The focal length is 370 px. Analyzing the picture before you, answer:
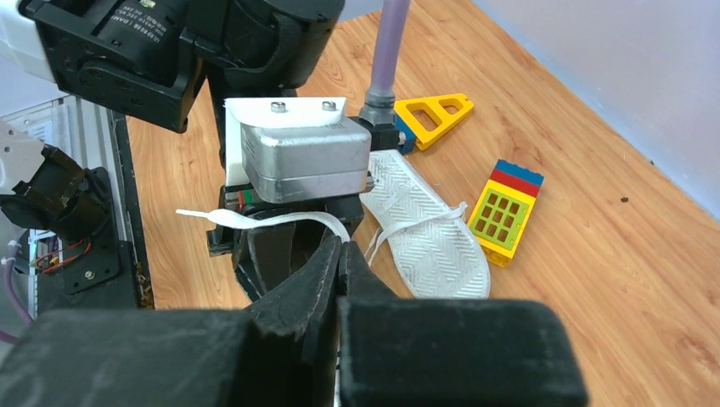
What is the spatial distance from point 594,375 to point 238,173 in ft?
1.427

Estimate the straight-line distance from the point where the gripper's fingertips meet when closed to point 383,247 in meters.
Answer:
0.338

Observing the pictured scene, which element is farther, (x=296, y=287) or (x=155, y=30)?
(x=155, y=30)

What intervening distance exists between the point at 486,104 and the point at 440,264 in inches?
12.75

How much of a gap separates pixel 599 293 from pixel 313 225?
0.408 m

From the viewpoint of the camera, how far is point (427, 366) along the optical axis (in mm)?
30

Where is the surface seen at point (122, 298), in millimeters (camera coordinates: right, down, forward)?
(-301, 125, 465)

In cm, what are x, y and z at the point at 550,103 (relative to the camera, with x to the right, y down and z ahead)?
(31.9, -16.2, 59.4)

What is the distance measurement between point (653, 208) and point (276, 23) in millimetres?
552

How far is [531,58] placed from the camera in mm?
652

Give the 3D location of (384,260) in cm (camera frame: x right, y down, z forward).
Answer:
(3.6, 7.7, 47.2)

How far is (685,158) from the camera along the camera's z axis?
1.620 feet

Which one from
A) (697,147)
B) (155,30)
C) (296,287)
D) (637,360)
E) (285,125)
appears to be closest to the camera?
(296,287)

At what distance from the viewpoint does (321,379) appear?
0.078 metres

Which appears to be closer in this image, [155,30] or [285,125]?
[285,125]

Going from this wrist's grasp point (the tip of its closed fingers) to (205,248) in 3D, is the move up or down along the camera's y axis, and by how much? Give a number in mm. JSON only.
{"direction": "down", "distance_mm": 47}

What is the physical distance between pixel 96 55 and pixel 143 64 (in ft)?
0.076

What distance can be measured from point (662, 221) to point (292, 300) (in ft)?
1.890

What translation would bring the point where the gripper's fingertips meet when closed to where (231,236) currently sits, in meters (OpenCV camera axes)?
(-0.072, 0.004, 0.079)

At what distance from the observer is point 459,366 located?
30mm

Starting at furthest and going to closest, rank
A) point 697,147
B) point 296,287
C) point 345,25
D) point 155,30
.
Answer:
point 345,25 > point 697,147 > point 155,30 > point 296,287

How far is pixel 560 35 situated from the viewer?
59.5 cm

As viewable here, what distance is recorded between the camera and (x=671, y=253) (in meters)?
0.455

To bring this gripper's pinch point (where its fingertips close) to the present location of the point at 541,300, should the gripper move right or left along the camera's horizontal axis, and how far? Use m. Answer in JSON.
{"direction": "right", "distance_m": 0.231}

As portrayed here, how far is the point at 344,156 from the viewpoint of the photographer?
0.131 m

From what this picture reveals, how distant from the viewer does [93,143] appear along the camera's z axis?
60.6 centimetres

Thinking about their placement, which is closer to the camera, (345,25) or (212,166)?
(212,166)
